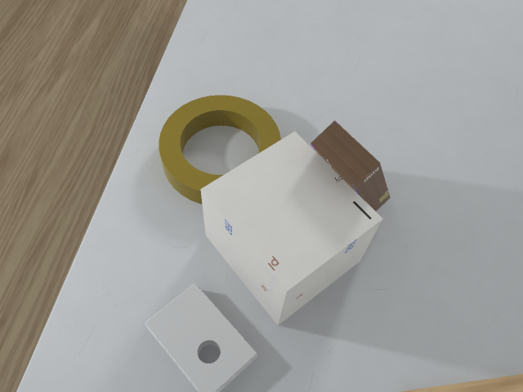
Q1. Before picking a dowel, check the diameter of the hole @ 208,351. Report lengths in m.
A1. Roughly 0.018 metres.

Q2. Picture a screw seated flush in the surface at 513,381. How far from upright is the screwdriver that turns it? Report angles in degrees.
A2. Roughly 0 deg.

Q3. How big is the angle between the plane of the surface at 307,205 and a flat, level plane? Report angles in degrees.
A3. Roughly 0 deg.

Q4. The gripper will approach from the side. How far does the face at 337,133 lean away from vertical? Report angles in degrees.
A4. Roughly 64 deg.

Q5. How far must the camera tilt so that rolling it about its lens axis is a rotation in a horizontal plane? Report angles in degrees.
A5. Roughly 31 deg.

